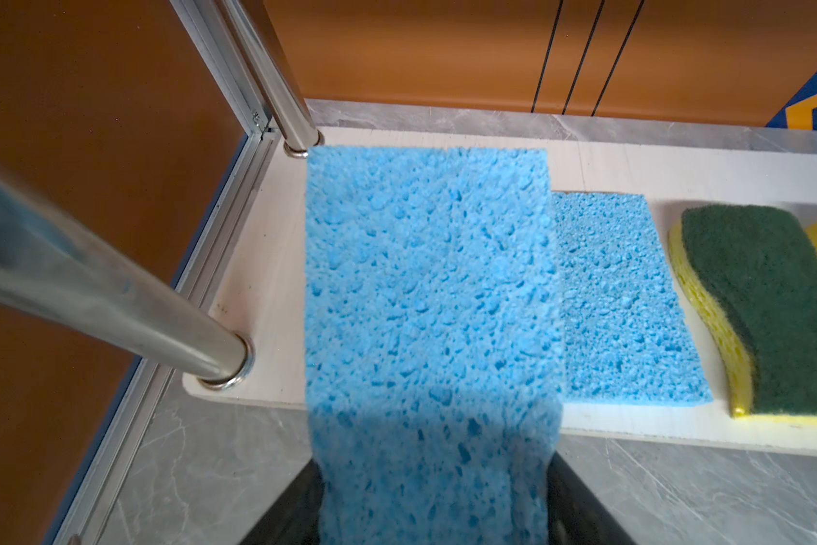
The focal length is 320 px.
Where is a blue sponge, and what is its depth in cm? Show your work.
Location: (436, 328)
Edge pixels: (306, 363), (563, 363)
Size in the image = 563 - 306 = 257 px
Real size ≈ 7.2 cm
Distance from the camera = focal length · real size / size in the image = 320 · 7.2 / 257 = 9.0 cm
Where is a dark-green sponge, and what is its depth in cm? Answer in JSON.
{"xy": [777, 306], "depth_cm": 16.4}
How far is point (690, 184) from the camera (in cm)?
23.4
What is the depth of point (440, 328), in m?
0.09
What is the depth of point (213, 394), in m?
0.17
